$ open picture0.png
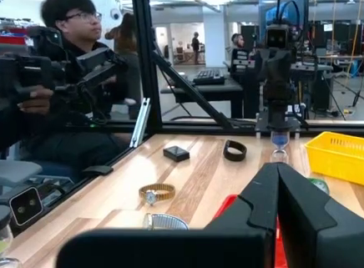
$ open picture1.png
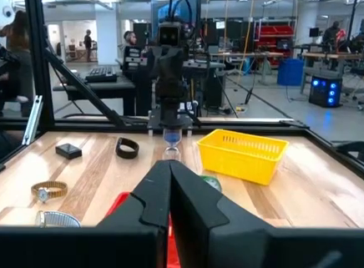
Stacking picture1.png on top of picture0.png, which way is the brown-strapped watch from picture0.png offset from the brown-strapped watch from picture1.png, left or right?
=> right
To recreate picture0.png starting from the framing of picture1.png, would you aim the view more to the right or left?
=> left
